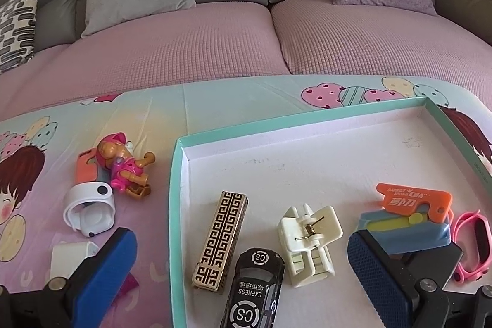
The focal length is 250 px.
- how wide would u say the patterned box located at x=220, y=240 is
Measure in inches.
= 0.8
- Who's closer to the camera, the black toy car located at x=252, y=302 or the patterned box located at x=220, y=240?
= black toy car
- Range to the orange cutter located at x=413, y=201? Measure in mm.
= 146
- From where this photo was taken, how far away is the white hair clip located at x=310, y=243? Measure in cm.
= 13.8
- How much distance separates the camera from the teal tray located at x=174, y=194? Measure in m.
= 0.196
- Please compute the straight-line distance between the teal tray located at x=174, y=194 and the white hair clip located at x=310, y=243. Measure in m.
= 0.112
